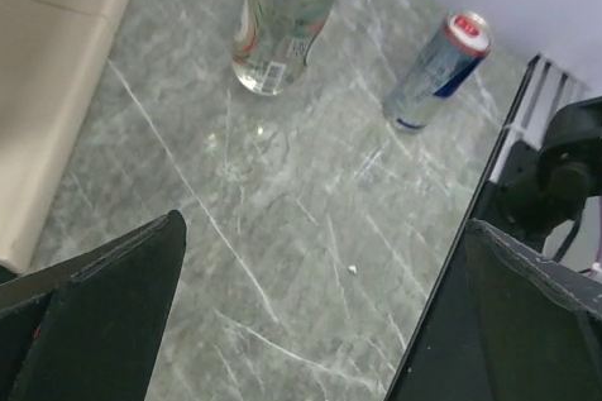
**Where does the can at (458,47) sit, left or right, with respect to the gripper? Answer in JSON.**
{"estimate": "right"}

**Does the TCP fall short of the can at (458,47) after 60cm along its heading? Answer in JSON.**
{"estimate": false}

